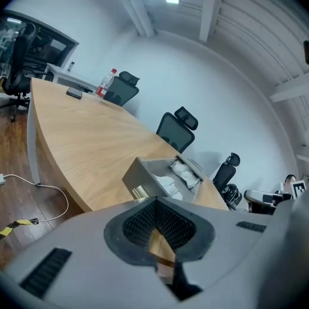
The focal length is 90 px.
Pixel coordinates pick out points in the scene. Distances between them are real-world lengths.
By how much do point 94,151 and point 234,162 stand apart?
155.8 centimetres

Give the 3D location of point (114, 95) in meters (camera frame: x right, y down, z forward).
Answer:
(-0.593, -0.880, 1.140)

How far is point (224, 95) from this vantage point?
1.19 m

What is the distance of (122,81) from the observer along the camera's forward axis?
3.615 ft

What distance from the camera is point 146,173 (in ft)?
0.42

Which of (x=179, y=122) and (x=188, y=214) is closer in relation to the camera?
(x=188, y=214)

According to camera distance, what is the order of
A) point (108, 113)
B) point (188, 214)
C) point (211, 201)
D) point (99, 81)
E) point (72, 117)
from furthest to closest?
point (99, 81) → point (108, 113) → point (211, 201) → point (72, 117) → point (188, 214)

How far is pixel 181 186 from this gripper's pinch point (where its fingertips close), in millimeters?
171

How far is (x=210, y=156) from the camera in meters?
1.49

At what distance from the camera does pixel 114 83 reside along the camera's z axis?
1102mm

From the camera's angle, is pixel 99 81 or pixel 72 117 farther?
pixel 99 81

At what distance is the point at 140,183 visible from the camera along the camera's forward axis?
0.13 m

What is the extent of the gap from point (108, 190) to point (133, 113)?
5.715 feet

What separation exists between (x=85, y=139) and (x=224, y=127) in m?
1.84

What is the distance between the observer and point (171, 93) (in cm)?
139.8

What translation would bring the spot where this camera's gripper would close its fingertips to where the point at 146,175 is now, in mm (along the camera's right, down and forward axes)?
(-19, -22, 18)

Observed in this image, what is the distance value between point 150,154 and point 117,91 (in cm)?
133.5

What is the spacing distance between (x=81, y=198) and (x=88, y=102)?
48.6 cm

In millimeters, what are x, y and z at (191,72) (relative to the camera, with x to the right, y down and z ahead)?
(650, -1448, 1222)

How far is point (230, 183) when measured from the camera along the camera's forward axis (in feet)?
4.84

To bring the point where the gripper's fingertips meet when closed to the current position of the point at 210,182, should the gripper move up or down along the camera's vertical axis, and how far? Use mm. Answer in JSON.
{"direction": "down", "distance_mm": 195}

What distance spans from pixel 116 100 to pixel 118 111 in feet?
2.52

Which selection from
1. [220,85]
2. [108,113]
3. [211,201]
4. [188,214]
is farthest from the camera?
[220,85]

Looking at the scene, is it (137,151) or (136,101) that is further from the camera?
(136,101)

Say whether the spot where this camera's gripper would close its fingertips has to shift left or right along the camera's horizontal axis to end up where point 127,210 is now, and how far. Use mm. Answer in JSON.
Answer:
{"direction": "left", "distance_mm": 31}

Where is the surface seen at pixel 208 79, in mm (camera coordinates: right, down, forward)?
(937, -1313, 1184)

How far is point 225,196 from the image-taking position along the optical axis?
1077mm
